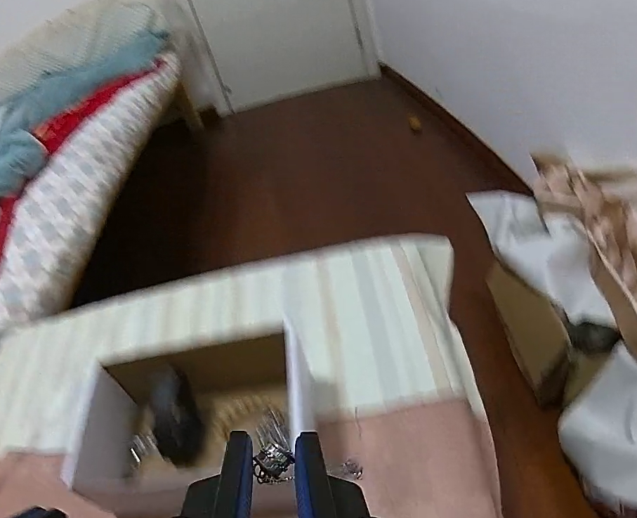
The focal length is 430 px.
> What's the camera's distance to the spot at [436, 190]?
130.3 cm
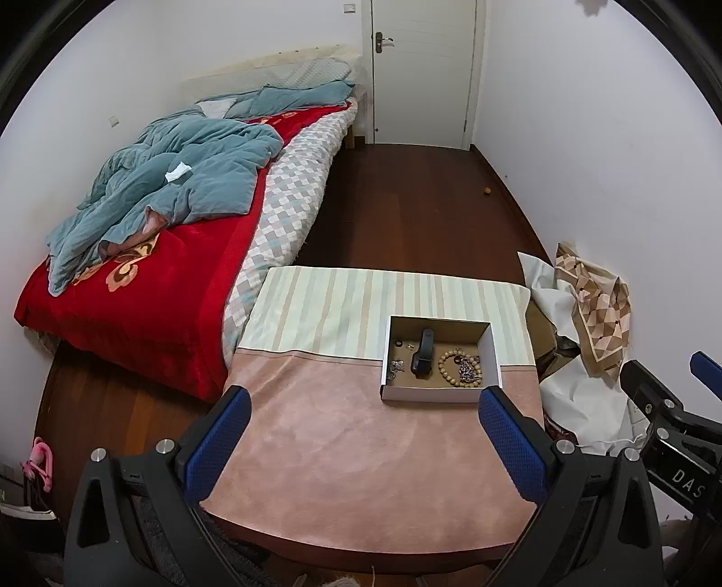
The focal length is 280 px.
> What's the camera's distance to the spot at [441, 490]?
32.6 cm
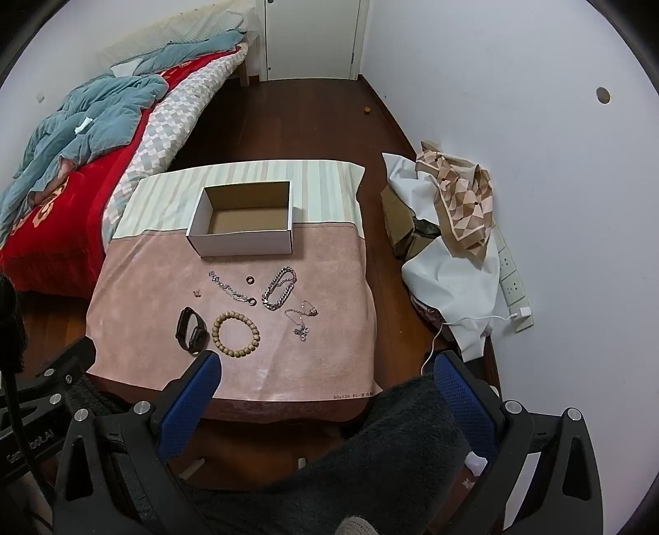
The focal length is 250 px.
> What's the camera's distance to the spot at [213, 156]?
118.5 cm
